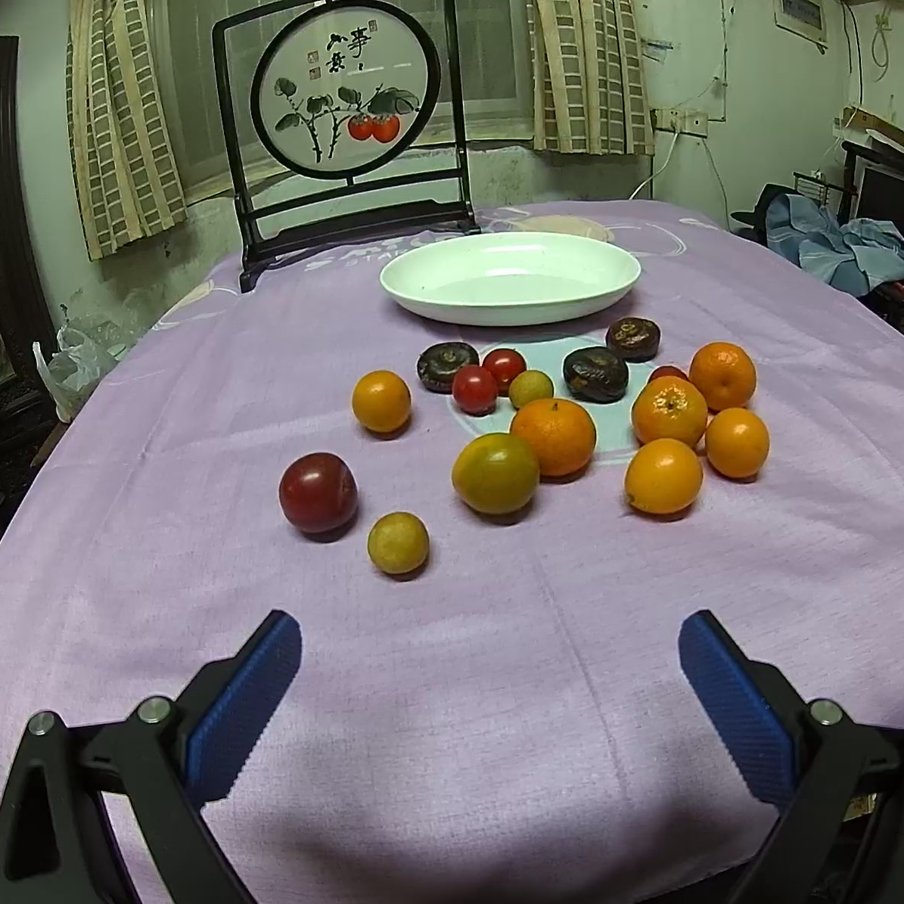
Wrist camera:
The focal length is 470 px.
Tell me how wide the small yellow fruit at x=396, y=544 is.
2.6 centimeters

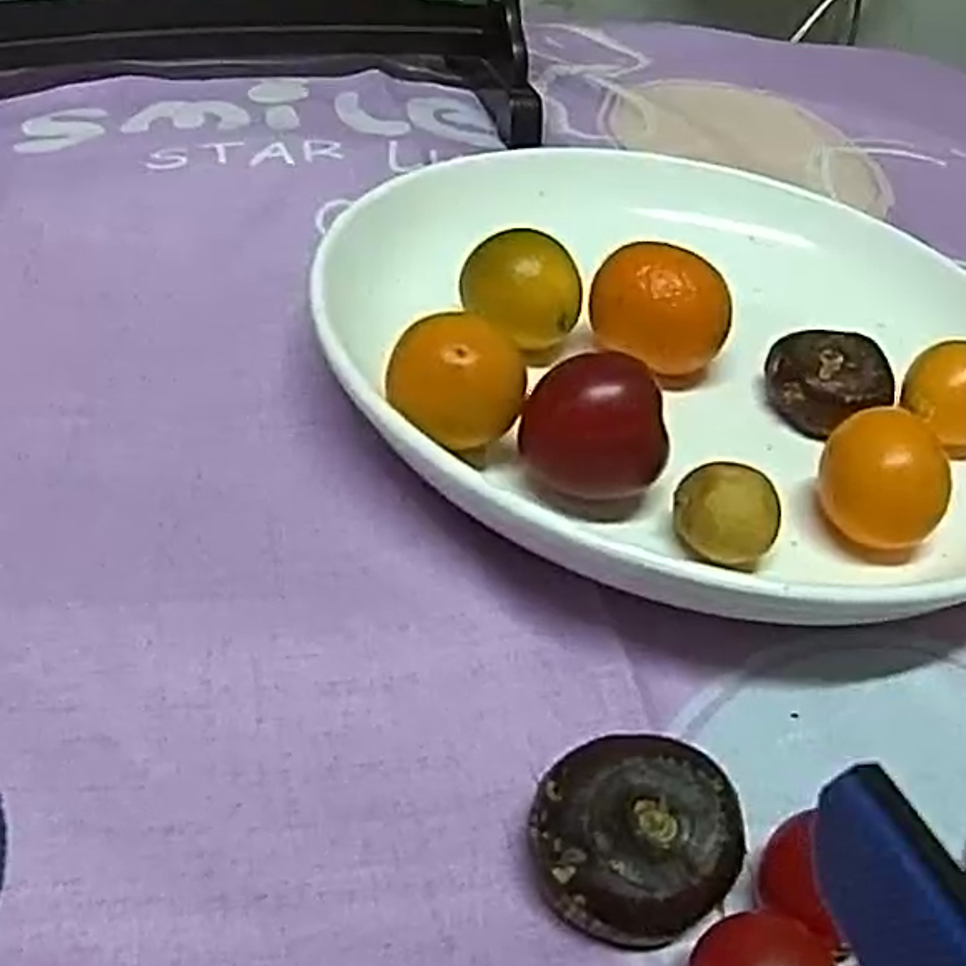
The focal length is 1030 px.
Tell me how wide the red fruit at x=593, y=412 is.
3.5 centimeters

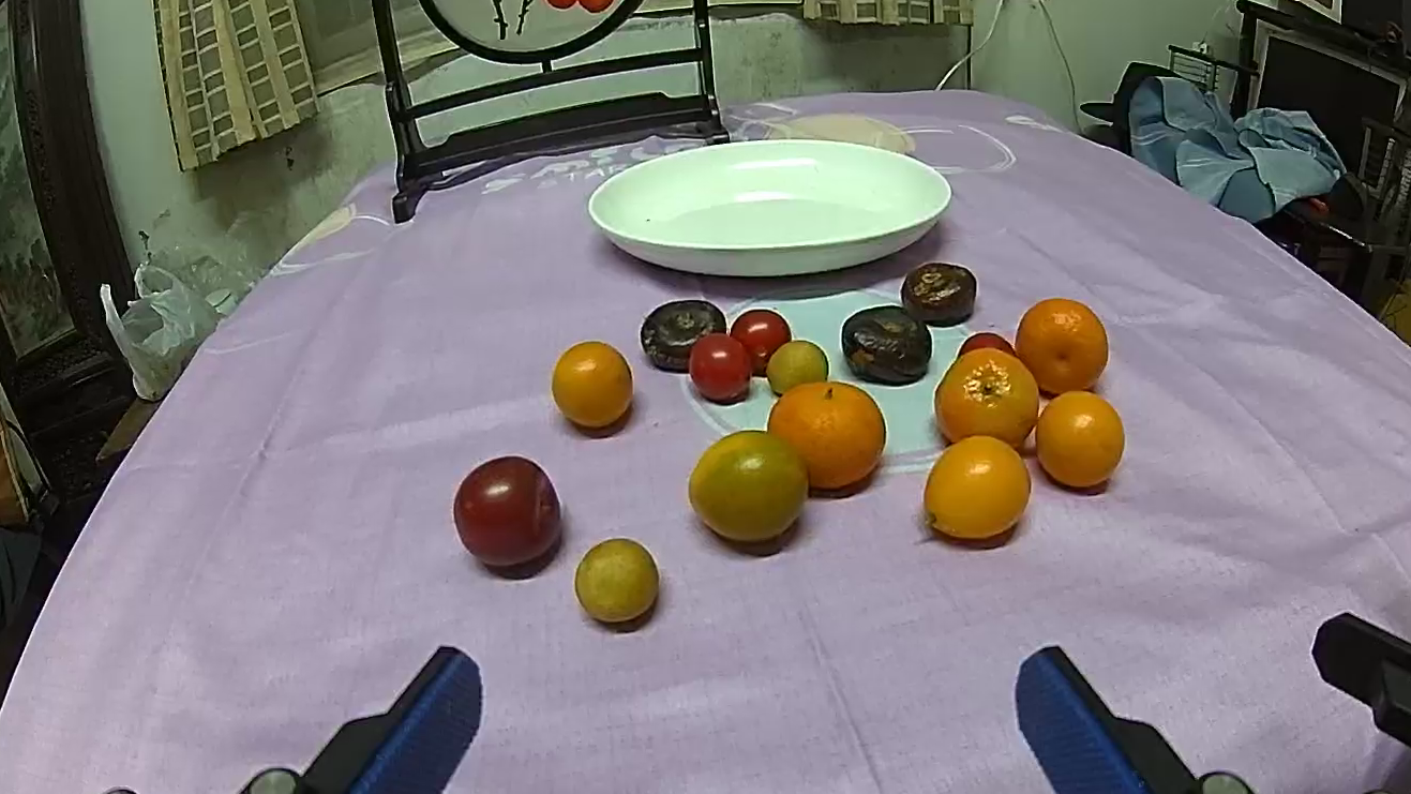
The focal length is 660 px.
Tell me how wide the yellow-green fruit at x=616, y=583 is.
2.6 centimeters

